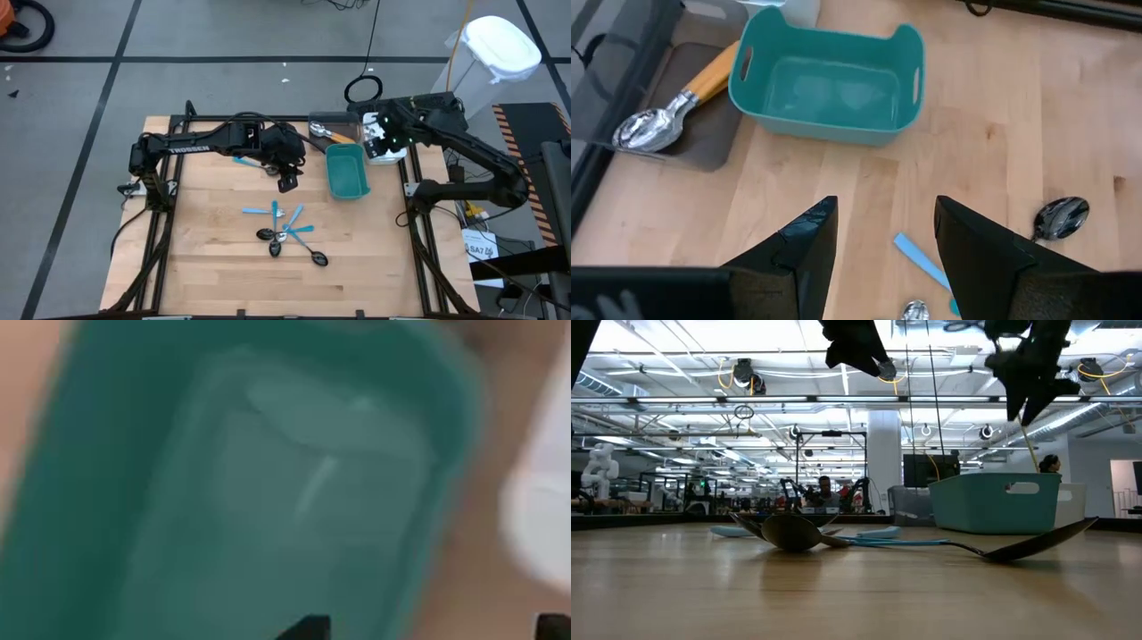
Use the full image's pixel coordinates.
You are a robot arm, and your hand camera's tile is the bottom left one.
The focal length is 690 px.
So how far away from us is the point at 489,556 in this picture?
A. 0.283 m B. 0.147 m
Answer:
A
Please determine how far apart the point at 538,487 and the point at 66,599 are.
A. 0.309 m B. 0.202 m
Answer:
B
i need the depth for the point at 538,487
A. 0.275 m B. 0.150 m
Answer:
A
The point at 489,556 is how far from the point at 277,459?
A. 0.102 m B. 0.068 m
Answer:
A
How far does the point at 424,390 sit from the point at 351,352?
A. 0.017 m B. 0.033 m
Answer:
B
